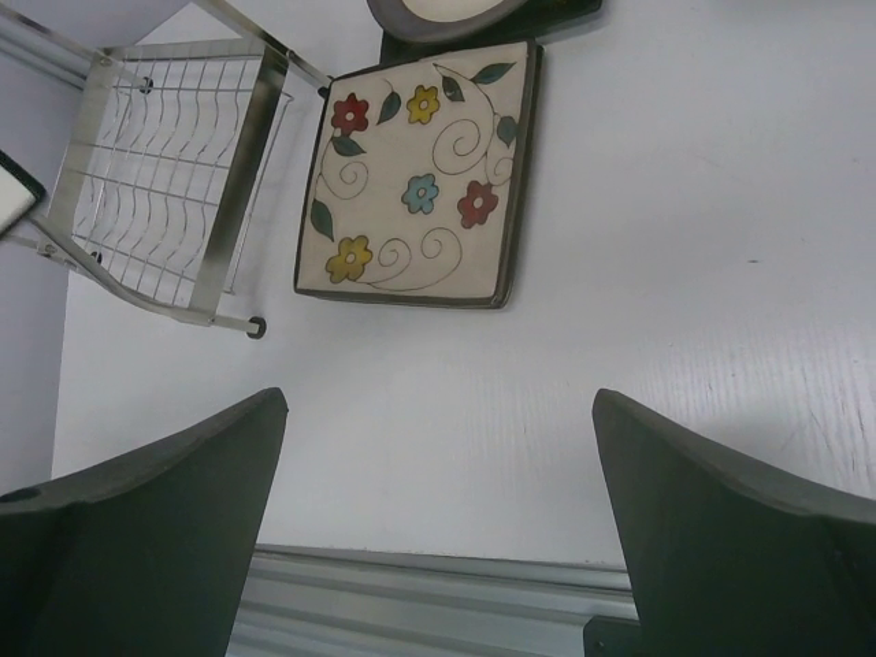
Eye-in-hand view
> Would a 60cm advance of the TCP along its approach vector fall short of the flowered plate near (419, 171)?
no
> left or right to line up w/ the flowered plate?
left
